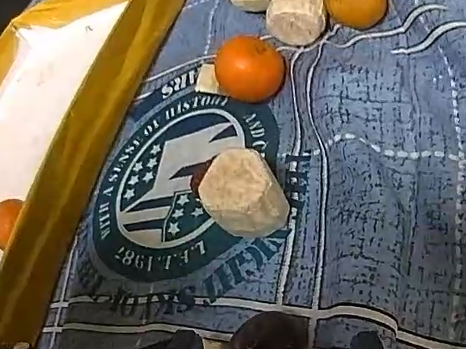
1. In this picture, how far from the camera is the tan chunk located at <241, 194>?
About 18.1 centimeters
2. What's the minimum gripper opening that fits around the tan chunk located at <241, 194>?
About 2.9 centimeters
